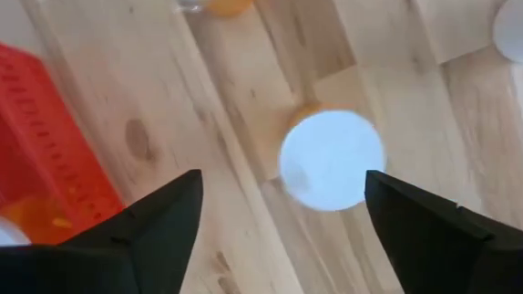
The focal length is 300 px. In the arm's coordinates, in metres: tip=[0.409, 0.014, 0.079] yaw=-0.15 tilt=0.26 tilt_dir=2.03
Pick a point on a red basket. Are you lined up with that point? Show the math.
Red basket: pixel (6, 140)
Where the gripper would land: (289, 168)
Offset right in the picture ≈ -0.206 m
Offset up in the picture ≈ -0.003 m
Picture right, in the arm's axes = (cos(yaw), sin(yaw)) = (cos(-0.15), sin(-0.15)) = (0.989, -0.149)
Picture up, in the arm's axes = (-sin(yaw), cos(yaw)) = (0.149, 0.989)
Move = offset right * picture right + offset up * picture up = -0.206 * (0.989, -0.149) + (-0.003) * (0.149, 0.989) = (-0.204, 0.028) m
Target = tip + move = (0.409, 0.014) + (-0.204, 0.028) = (0.205, 0.042) m
Length of the move = sqrt((-0.204)^2 + 0.028^2) = 0.206 m
Lined up (within 0.02 m)? 0.206 >= 0.02, so no
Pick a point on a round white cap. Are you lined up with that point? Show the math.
Round white cap: pixel (333, 149)
Where the gripper would land: (289, 168)
Offset right in the picture ≈ 0.018 m
Offset up in the picture ≈ 0.009 m
Picture right, in the arm's axes = (cos(yaw), sin(yaw)) = (cos(-0.15), sin(-0.15)) = (0.989, -0.149)
Picture up, in the arm's axes = (-sin(yaw), cos(yaw)) = (0.149, 0.989)
Move = offset right * picture right + offset up * picture up = 0.018 * (0.989, -0.149) + 0.009 * (0.149, 0.989) = (0.019, 0.006) m
Target = tip + move = (0.409, 0.014) + (0.019, 0.006) = (0.428, 0.020) m
Length of the move = sqrt(0.019^2 + 0.006^2) = 0.01992 m
Lined up (within 0.02 m)? 0.01992 < 0.02, so yes
